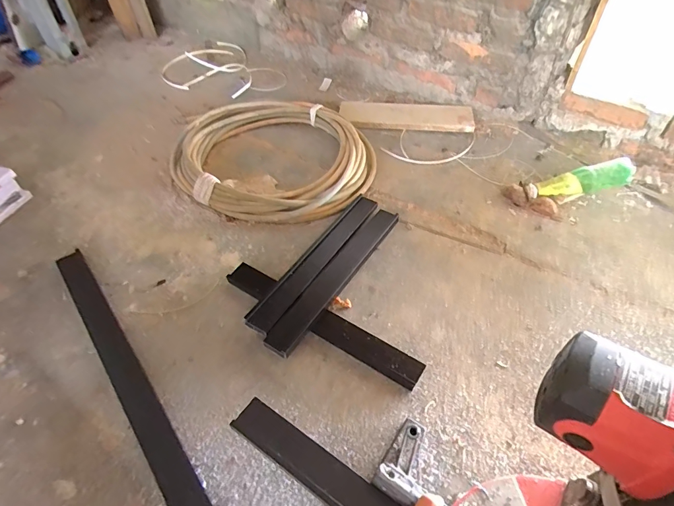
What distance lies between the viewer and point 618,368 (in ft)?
1.135

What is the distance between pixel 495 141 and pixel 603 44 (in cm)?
28.5

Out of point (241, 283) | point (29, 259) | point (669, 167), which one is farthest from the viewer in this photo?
point (669, 167)

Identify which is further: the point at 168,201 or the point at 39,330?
the point at 168,201

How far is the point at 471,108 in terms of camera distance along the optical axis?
105.8 centimetres

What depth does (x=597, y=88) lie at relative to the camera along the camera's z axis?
3.071 ft

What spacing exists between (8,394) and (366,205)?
0.682 metres

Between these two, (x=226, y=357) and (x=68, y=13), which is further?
(x=68, y=13)

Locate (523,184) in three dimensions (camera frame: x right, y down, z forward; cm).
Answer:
(39.8, -14.6, 86.1)

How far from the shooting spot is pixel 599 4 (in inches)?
32.74

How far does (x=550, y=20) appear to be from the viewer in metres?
0.873

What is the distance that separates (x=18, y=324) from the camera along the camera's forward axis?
0.679 metres

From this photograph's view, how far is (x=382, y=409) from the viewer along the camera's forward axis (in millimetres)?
591

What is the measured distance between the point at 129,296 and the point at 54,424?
21.8 cm

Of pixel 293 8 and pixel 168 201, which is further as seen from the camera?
pixel 293 8

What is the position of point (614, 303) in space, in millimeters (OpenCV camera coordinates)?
(487, 89, 705)

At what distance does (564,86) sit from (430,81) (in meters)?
0.324

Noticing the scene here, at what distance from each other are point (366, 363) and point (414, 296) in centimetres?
16.0

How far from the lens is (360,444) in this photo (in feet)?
1.843

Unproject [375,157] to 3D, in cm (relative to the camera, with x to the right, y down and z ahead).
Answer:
(8.8, -22.0, 93.0)

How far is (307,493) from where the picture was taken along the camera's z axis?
0.527m

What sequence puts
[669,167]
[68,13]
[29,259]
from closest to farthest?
[29,259] → [669,167] → [68,13]

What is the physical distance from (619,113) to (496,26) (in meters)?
0.350
